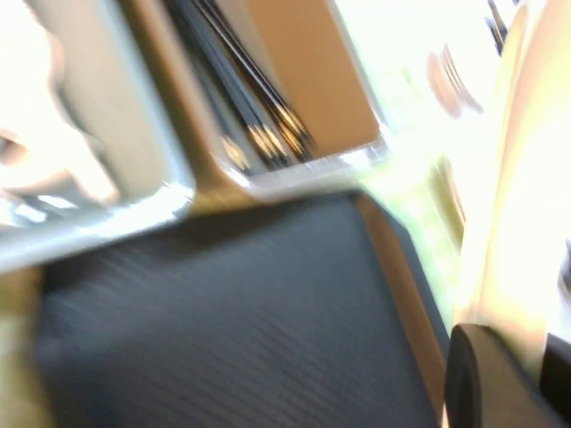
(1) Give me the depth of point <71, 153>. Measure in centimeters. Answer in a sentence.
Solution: Point <71, 153> sits about 40.0 cm away.
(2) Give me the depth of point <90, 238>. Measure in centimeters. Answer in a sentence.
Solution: Point <90, 238> sits about 34.3 cm away.
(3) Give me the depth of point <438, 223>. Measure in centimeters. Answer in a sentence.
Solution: Point <438, 223> sits about 70.6 cm away.
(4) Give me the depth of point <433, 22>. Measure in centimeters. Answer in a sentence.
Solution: Point <433, 22> sits about 86.9 cm away.
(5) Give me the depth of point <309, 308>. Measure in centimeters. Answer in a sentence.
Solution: Point <309, 308> sits about 52.9 cm away.
